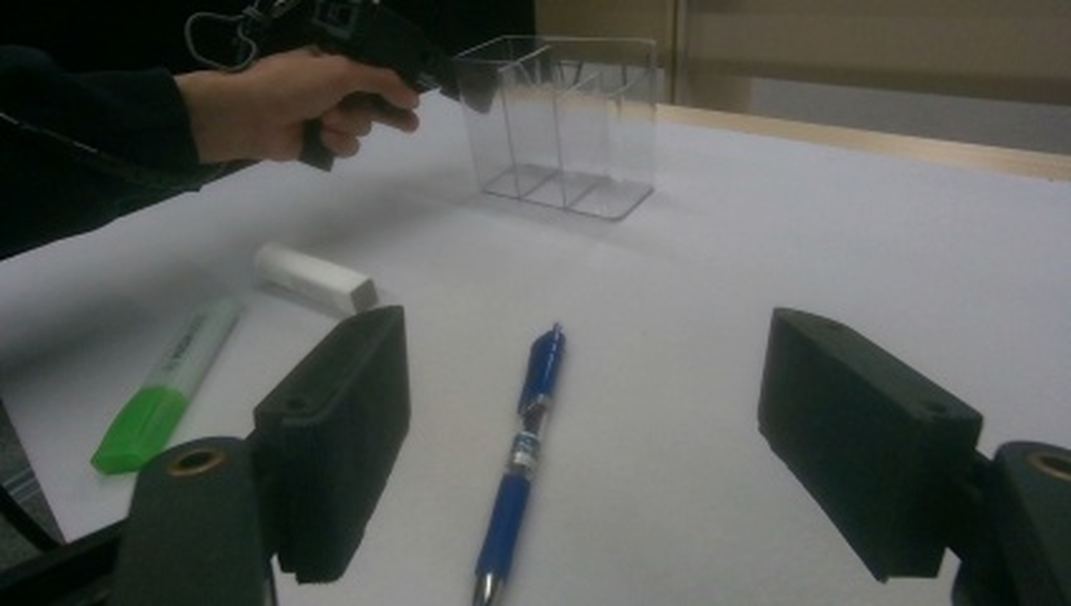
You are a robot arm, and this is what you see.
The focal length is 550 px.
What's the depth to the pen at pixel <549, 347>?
It's 26.4 cm away.

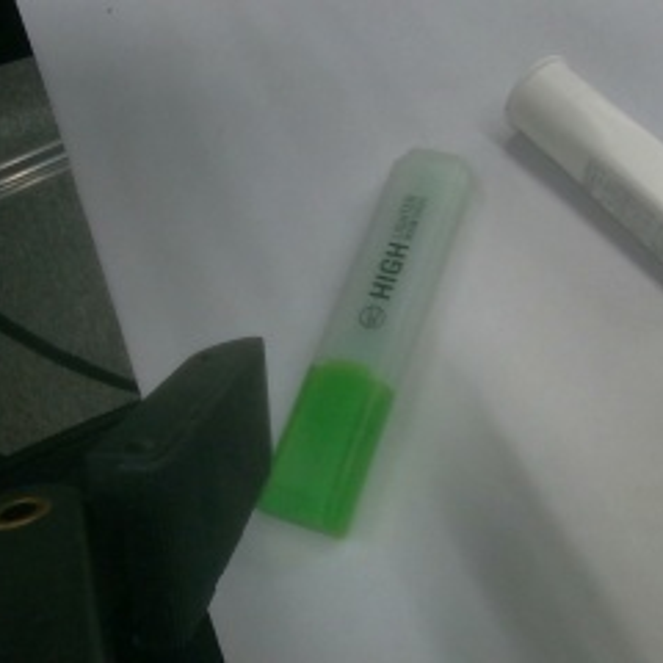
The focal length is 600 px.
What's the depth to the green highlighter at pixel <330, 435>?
It's 15.0 cm away.

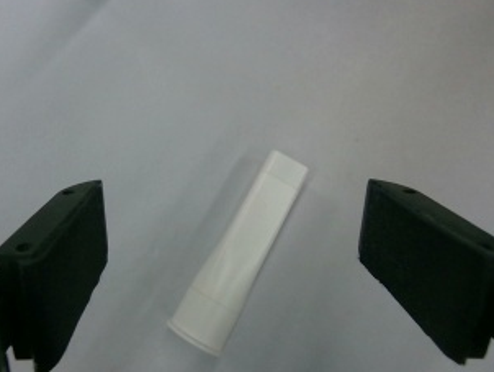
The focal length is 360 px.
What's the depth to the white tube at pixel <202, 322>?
It's 14.0 cm away.

